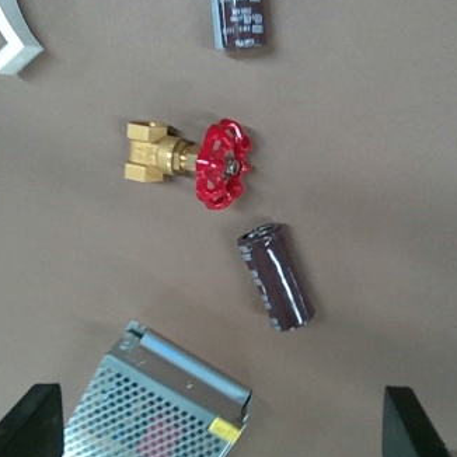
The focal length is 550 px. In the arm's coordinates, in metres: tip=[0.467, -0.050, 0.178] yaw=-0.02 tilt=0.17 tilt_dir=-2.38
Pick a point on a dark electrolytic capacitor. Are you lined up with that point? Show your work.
Dark electrolytic capacitor: at (262, 246)
Spot straight below the gripper: (272, 258)
Gap right in the picture ≈ -0.005 m
Gap up in the picture ≈ 0.008 m
Picture right, in the arm's axes = (cos(yaw), sin(yaw)) = (cos(-0.02), sin(-0.02)) = (1.000, -0.020)
Picture up, in the arm's axes = (-sin(yaw), cos(yaw)) = (0.020, 1.000)
Move = gap right × picture right + gap up × picture up = -0.005 × (1.000, -0.020) + 0.008 × (0.020, 1.000) = (-0.005, 0.008) m
Target = tip + move = (0.467, -0.050) + (-0.005, 0.008) = (0.462, -0.042) m
Distance to move = √((-0.005)² + 0.008²) = 0.009 m
Lined up (within 0.02 m)? 0.009 < 0.02, so yes
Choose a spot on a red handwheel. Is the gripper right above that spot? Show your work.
Red handwheel: at (222, 163)
Spot straight below the gripper: (272, 258)
Gap right in the picture ≈ -0.025 m
Gap up in the picture ≈ 0.060 m
Picture right, in the arm's axes = (cos(yaw), sin(yaw)) = (cos(-0.02), sin(-0.02)) = (1.000, -0.020)
Picture up, in the arm's axes = (-sin(yaw), cos(yaw)) = (0.020, 1.000)
Move = gap right × picture right + gap up × picture up = -0.025 × (1.000, -0.020) + 0.060 × (0.020, 1.000) = (-0.024, 0.060) m
Target = tip + move = (0.467, -0.050) + (-0.024, 0.060) = (0.443, 0.010) m
Distance to move = √((-0.024)² + 0.060²) = 0.065 m
Lined up (within 0.02 m)? 0.065 ≥ 0.02, so no
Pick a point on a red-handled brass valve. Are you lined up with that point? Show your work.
Red-handled brass valve: at (160, 154)
Spot straight below the gripper: (272, 258)
Gap right in the picture ≈ -0.064 m
Gap up in the picture ≈ 0.063 m
Picture right, in the arm's axes = (cos(yaw), sin(yaw)) = (cos(-0.02), sin(-0.02)) = (1.000, -0.020)
Picture up, in the arm's axes = (-sin(yaw), cos(yaw)) = (0.020, 1.000)
Move = gap right × picture right + gap up × picture up = -0.064 × (1.000, -0.020) + 0.063 × (0.020, 1.000) = (-0.063, 0.064) m
Target = tip + move = (0.467, -0.050) + (-0.063, 0.064) = (0.404, 0.014) m
Distance to move = √((-0.063)² + 0.064²) = 0.090 m
Lined up (within 0.02 m)? 0.090 ≥ 0.02, so no
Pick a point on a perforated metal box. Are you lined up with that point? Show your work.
Perforated metal box: at (157, 421)
Spot straight below the gripper: (272, 258)
Gap right in the picture ≈ -0.076 m
Gap up in the picture ≈ -0.109 m
Picture right, in the arm's axes = (cos(yaw), sin(yaw)) = (cos(-0.02), sin(-0.02)) = (1.000, -0.020)
Picture up, in the arm's axes = (-sin(yaw), cos(yaw)) = (0.020, 1.000)
Move = gap right × picture right + gap up × picture up = -0.076 × (1.000, -0.020) + (-0.109) × (0.020, 1.000) = (-0.078, -0.107) m
Target = tip + move = (0.467, -0.050) + (-0.078, -0.107) = (0.389, -0.157) m
Distance to move = √((-0.078)² + (-0.107)²) = 0.132 m
Lined up (within 0.02 m)? 0.132 ≥ 0.02, so no
